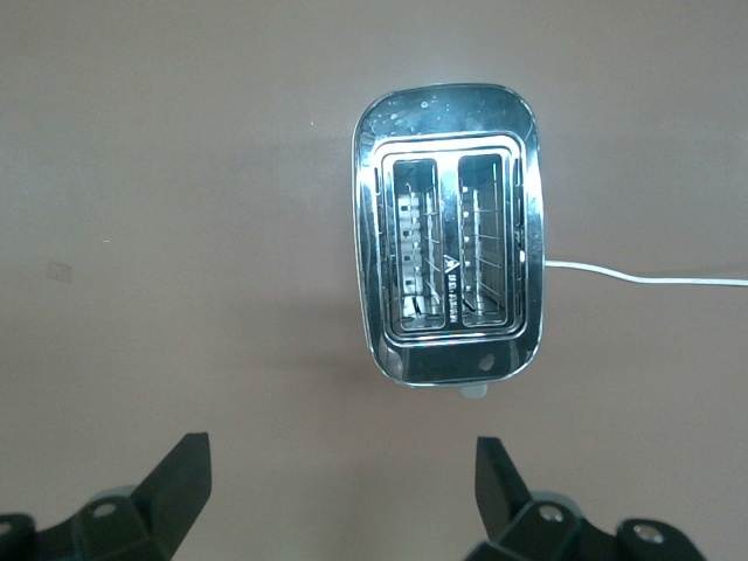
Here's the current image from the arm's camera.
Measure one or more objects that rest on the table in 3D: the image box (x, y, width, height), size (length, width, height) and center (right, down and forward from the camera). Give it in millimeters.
silver metal toaster: [353, 84, 190, 302]; [242, 150, 186]; [64, -44, 460] mm

